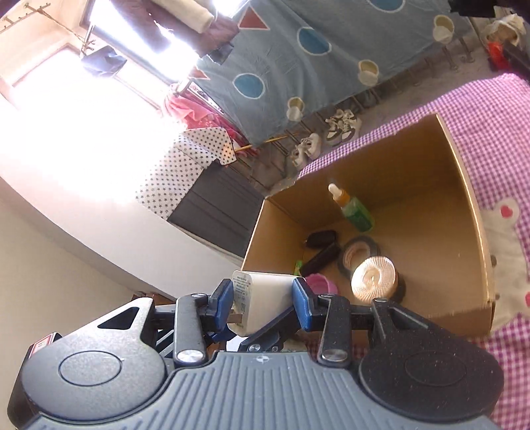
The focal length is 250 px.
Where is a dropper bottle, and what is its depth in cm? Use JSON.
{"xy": [354, 211], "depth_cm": 31.7}
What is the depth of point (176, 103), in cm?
161.4
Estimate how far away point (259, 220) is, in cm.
38.8
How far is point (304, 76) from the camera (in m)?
1.274
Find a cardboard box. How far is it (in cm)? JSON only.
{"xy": [411, 178], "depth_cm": 27.6}
